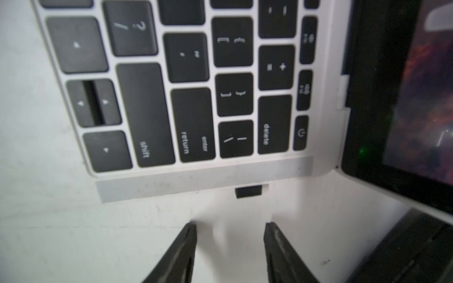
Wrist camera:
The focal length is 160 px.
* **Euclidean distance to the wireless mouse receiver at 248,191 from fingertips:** 3 cm
